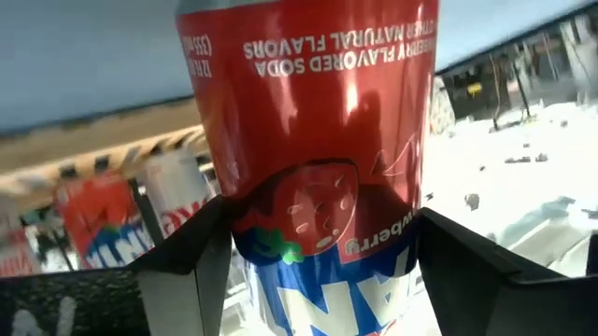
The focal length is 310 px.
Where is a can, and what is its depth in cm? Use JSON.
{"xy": [171, 177], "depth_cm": 41.8}
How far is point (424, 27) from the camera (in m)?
0.07
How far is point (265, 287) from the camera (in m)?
0.09
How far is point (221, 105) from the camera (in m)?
0.07
